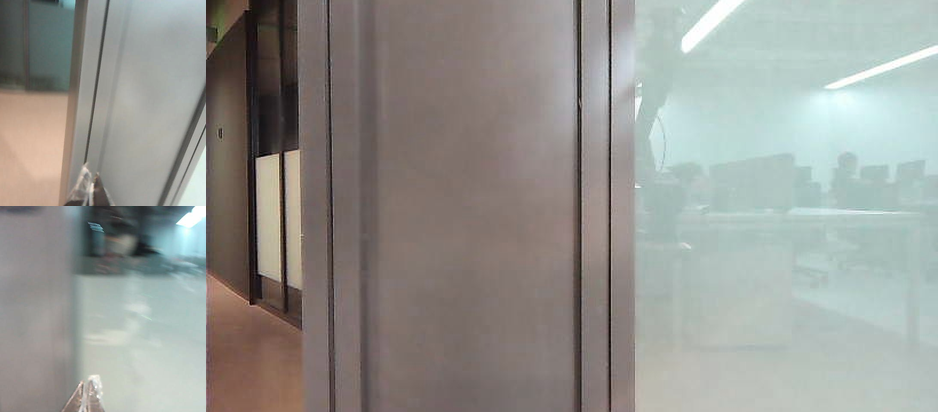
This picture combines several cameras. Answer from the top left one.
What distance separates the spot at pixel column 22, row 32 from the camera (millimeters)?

about 1928 mm

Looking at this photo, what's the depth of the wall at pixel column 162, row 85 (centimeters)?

about 35 cm

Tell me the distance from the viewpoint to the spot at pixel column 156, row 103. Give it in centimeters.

about 36 cm

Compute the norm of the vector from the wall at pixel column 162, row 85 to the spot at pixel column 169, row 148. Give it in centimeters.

about 17 cm

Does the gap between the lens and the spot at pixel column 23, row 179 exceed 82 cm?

yes

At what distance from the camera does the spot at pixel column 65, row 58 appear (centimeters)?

about 217 cm

